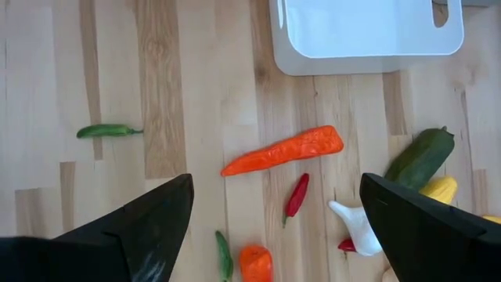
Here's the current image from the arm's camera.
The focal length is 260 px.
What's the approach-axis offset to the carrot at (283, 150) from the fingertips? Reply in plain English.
The remaining forward travel before the fingers are even with the carrot at (283, 150) is 17.6 cm.
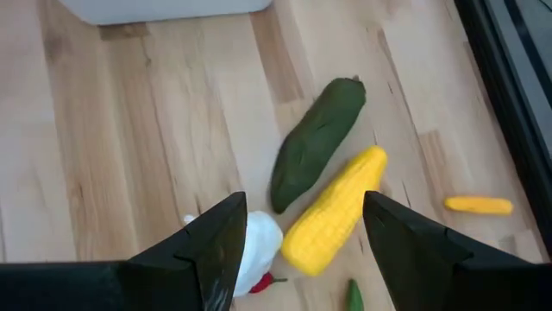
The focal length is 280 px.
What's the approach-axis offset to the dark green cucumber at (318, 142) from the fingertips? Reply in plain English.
The remaining forward travel before the fingers are even with the dark green cucumber at (318, 142) is 11.6 cm.
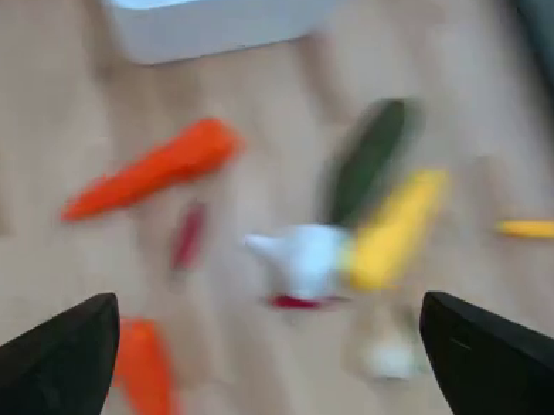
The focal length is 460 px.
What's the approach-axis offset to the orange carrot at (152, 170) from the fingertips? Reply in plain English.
The remaining forward travel before the fingers are even with the orange carrot at (152, 170) is 24.5 cm.
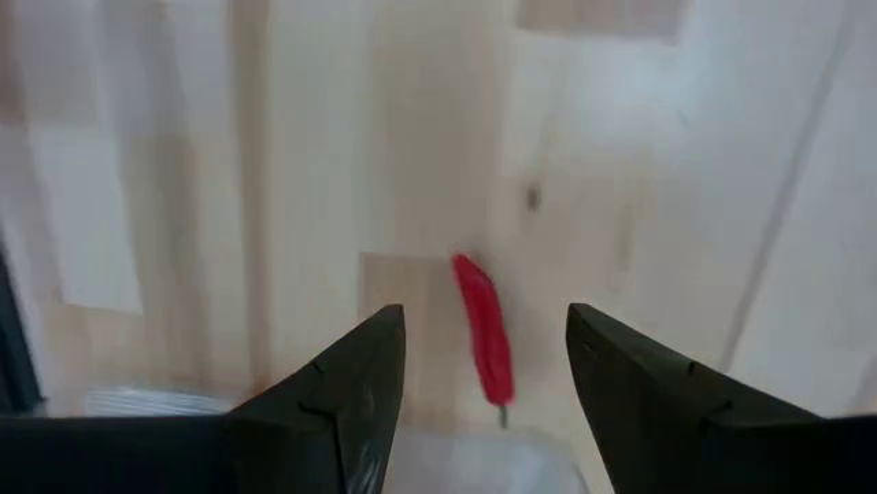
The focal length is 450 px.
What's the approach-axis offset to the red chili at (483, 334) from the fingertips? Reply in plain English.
The remaining forward travel before the fingers are even with the red chili at (483, 334) is 3.6 cm.
